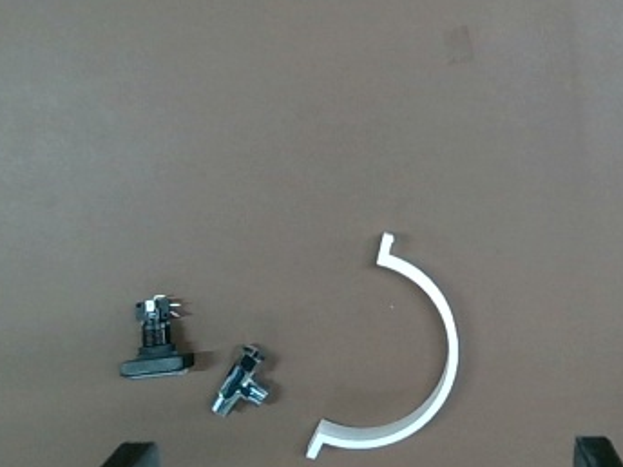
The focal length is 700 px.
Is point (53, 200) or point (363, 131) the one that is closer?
point (363, 131)

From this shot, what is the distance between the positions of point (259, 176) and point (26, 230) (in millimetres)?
202

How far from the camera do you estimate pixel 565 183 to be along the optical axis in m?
0.560

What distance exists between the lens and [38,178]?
621mm

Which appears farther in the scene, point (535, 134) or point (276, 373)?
point (276, 373)

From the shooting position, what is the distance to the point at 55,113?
2.015ft

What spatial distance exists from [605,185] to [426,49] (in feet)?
0.616

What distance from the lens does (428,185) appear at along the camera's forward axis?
1.892ft

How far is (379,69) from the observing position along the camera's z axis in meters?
0.573

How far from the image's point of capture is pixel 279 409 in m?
0.611

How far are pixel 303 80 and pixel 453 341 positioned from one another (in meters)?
0.249

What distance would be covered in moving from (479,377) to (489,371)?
0.40 inches

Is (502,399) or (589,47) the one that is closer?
(589,47)

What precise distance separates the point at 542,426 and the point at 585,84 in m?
0.291

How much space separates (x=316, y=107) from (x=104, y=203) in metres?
0.195

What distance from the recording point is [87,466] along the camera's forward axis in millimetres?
638

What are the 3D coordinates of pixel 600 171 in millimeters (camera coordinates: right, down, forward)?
(240, -51, 555)

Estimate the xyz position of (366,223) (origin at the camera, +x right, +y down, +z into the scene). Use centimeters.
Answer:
(4.7, -0.9, 58.7)

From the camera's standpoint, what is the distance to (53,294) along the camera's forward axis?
62.9 cm

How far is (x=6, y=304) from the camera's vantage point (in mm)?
635

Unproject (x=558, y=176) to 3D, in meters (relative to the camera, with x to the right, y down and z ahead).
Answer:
(0.205, -0.047, 0.561)
